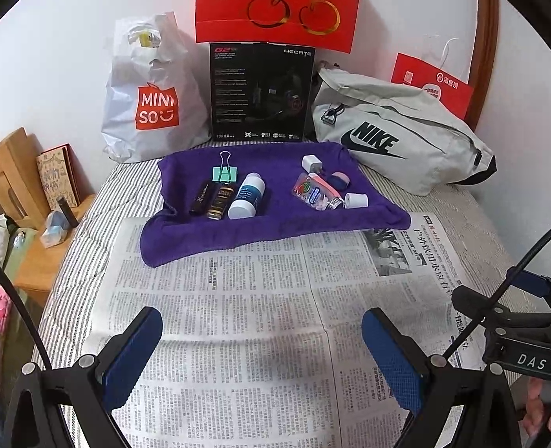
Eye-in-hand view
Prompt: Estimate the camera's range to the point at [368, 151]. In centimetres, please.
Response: Around 45.8cm.

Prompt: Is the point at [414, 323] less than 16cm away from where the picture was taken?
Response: no

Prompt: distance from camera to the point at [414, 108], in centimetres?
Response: It's roughly 39.3cm from the lens.

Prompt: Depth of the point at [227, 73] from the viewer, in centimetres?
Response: Somewhere near 41.1cm.

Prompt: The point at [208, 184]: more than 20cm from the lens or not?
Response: yes

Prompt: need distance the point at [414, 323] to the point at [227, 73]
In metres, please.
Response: approx 0.525m

